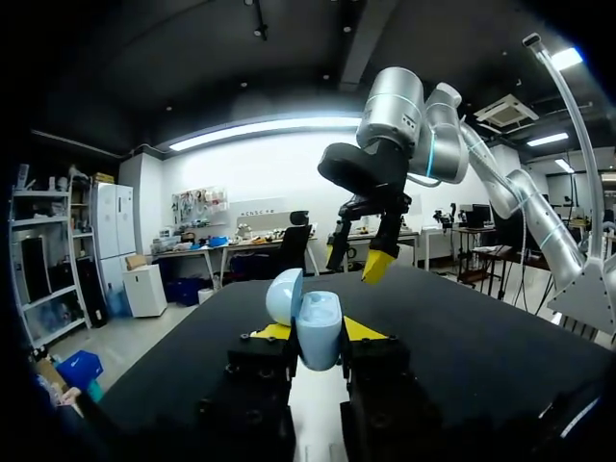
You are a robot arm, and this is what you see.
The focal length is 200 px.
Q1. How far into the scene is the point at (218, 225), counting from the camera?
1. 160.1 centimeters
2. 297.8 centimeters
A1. 2

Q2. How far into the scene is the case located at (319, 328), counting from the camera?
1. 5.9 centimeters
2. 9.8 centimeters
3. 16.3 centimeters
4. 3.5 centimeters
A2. 2

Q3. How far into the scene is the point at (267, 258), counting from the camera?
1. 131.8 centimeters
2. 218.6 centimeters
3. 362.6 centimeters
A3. 2

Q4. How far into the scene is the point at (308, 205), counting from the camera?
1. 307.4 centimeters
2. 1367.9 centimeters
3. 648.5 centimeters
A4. 1

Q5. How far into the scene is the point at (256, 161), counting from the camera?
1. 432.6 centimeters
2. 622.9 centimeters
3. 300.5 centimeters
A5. 3

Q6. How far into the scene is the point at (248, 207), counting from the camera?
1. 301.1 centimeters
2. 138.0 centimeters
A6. 1

